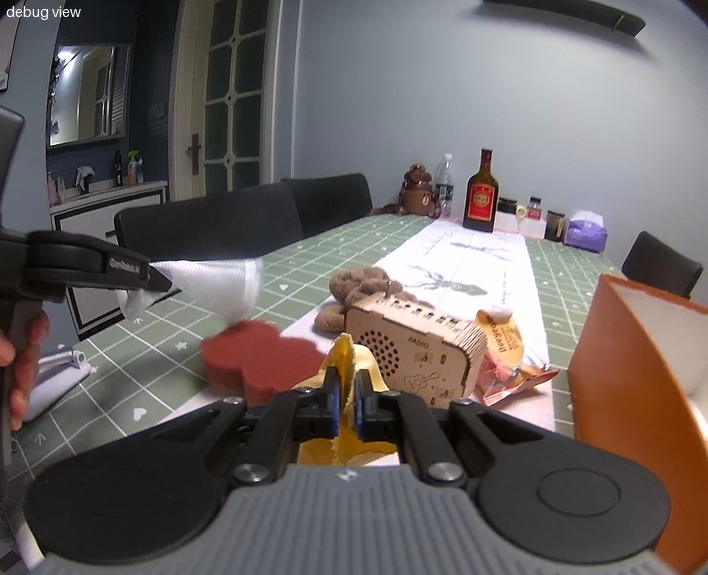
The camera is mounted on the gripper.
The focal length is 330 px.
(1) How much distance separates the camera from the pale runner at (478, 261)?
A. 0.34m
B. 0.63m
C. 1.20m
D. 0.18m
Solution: B
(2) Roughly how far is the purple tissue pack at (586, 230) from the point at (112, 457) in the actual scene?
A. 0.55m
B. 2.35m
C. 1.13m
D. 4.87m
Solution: C
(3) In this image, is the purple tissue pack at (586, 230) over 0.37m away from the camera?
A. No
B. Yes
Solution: B
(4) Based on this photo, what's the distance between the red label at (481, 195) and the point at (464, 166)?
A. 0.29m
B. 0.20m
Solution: B
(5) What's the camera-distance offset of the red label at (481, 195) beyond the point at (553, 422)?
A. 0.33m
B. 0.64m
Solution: B
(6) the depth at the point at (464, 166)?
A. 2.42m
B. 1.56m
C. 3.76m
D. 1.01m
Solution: D
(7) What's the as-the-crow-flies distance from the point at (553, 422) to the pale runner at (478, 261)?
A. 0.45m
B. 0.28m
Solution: A
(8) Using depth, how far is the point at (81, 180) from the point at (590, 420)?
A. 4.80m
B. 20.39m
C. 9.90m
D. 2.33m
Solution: D
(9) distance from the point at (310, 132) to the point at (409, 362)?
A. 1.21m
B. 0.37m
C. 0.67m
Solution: A
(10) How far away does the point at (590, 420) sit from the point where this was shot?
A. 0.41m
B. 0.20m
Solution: B
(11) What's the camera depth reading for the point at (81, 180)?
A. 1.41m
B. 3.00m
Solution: A
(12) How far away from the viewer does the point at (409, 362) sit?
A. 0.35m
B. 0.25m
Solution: B
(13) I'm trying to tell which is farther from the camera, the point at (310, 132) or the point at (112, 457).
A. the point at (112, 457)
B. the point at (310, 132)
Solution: B
